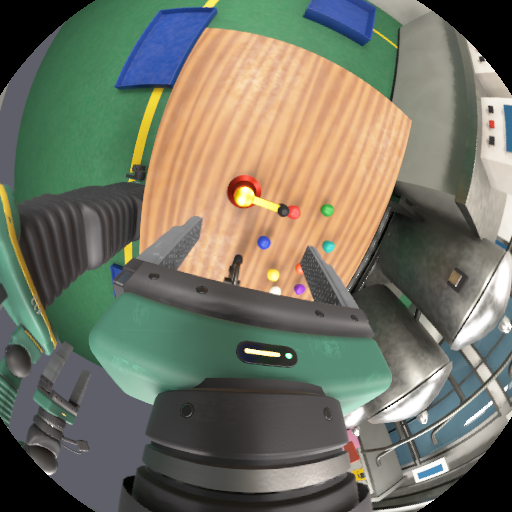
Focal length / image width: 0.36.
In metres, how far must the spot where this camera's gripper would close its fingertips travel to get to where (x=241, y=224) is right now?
0.498

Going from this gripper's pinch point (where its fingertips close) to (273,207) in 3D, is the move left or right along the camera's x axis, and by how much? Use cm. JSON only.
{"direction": "right", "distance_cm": 5.3}

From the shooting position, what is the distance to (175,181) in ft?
1.893

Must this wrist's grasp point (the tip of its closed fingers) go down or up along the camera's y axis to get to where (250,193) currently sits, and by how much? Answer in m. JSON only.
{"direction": "up", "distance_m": 0.156}

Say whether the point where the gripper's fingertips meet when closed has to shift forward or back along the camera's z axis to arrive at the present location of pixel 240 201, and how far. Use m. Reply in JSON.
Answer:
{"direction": "forward", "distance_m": 0.300}

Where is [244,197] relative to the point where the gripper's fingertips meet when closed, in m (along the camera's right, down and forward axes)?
(-0.029, -0.145, 0.295)

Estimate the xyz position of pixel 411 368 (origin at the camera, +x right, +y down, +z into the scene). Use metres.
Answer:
(1.124, 0.813, 0.790)

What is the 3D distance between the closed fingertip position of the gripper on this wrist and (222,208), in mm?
494

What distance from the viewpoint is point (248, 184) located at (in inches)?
21.91

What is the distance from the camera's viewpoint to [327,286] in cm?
12.6

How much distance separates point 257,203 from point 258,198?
15 millimetres

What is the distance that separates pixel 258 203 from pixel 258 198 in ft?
0.048

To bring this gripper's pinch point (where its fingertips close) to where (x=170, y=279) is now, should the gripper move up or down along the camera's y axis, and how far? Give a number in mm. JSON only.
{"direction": "down", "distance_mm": 24}

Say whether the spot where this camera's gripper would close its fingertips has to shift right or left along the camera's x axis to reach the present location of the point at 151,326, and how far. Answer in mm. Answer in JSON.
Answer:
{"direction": "left", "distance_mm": 28}

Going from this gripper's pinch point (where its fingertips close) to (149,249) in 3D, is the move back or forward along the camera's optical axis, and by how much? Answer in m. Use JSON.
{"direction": "back", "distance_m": 0.087}

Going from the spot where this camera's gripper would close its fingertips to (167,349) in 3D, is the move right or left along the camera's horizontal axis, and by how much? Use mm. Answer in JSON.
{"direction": "left", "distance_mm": 21}

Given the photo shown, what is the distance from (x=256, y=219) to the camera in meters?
0.665

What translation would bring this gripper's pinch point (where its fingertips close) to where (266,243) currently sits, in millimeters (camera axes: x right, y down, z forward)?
(39, -29, 449)

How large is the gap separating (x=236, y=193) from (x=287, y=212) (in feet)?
0.500

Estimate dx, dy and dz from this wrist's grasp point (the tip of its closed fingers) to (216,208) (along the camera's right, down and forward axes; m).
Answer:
(-0.141, -0.158, 0.451)
